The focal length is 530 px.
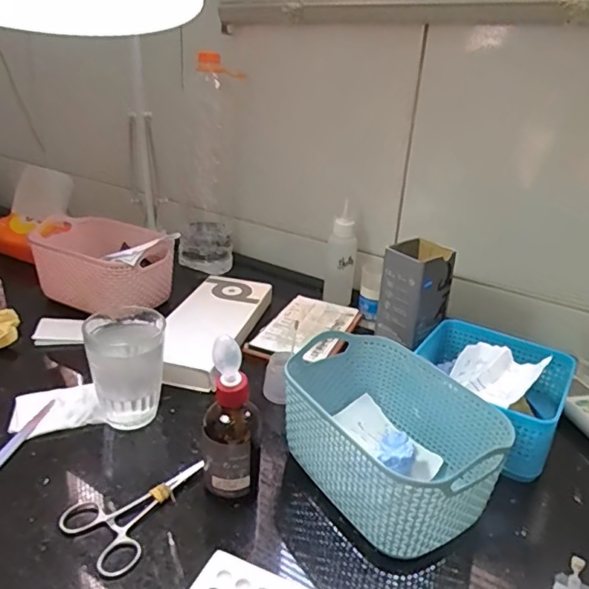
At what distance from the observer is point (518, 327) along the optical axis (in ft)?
2.416

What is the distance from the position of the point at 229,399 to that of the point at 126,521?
11.5 cm

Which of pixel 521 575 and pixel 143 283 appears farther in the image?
pixel 143 283

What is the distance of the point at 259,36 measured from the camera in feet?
2.578

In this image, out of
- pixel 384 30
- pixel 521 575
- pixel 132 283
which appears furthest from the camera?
pixel 384 30

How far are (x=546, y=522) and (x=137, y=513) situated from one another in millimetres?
307

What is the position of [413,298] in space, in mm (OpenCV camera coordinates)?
(120, 4, 537)

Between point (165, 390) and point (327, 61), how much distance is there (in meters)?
0.566

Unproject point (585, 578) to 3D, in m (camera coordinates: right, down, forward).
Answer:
(0.198, 0.193, 0.363)

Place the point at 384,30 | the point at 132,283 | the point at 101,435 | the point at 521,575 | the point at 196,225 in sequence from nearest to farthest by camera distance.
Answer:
the point at 521,575, the point at 101,435, the point at 132,283, the point at 384,30, the point at 196,225

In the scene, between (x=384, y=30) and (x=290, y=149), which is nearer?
(x=384, y=30)

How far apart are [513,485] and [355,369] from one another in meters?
0.161

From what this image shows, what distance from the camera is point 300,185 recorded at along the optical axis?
0.958 m

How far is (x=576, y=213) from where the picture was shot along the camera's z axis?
941mm

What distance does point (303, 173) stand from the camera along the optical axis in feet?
3.105

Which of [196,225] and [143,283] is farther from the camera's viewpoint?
[196,225]

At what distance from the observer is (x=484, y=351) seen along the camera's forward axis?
0.523 meters

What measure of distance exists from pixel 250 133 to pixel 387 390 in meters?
0.502

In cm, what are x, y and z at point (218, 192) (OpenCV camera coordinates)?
(-12.5, -16.8, 87.7)

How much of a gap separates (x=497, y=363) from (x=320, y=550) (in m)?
0.232

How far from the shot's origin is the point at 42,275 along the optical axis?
691mm

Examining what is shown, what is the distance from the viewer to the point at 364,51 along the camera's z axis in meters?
0.828

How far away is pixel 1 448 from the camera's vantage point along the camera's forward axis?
1.451ft
